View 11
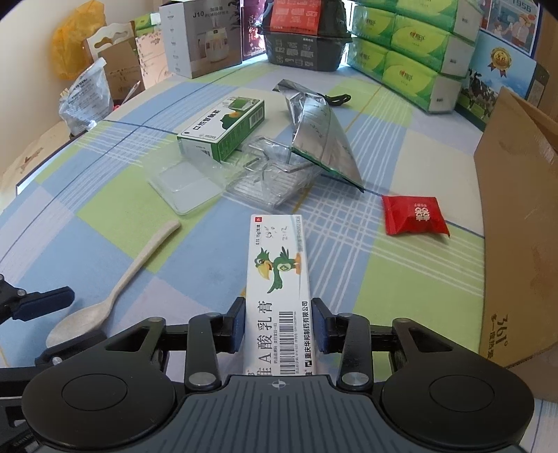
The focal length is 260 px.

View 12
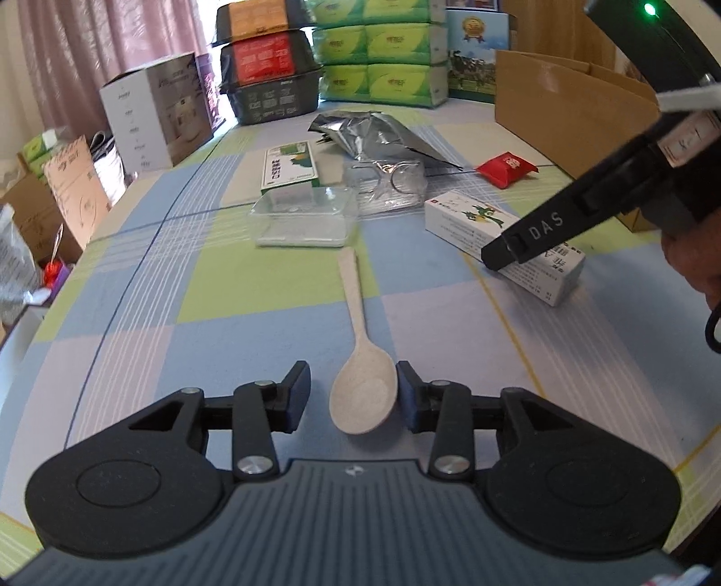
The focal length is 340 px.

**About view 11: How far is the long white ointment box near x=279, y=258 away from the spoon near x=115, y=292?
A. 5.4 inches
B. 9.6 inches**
A

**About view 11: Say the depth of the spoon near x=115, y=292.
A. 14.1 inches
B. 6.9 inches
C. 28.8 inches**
B

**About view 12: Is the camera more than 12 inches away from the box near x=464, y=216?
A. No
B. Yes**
A

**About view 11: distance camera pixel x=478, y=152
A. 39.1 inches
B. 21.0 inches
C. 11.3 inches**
C

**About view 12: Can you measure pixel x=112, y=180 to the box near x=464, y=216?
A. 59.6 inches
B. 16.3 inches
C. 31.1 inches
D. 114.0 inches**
A

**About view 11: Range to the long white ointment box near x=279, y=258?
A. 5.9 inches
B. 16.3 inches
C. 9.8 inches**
A

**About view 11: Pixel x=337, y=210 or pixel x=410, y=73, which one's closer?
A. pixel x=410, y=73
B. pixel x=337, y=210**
B

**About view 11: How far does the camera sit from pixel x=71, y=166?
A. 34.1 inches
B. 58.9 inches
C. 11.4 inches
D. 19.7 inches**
C

